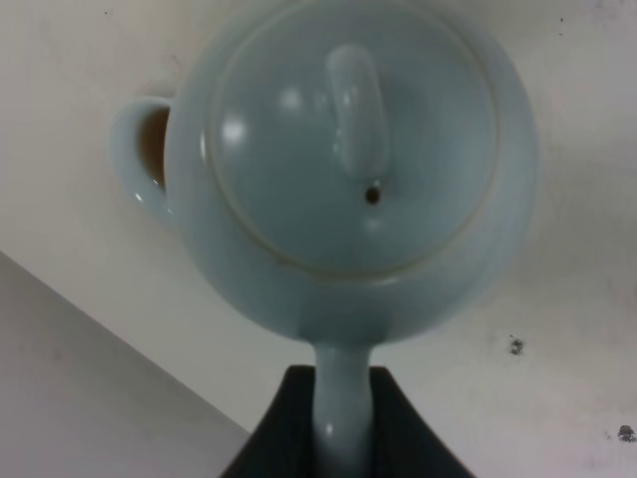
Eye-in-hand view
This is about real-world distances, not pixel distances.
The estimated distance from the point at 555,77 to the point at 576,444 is 19 cm.
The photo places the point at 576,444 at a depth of 30 cm.
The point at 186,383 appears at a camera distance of 40 cm.
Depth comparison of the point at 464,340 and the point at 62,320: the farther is the point at 62,320.
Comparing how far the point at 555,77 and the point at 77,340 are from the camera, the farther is the point at 77,340.
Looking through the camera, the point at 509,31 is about 20 cm away.
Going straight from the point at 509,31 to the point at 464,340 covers 15 cm.
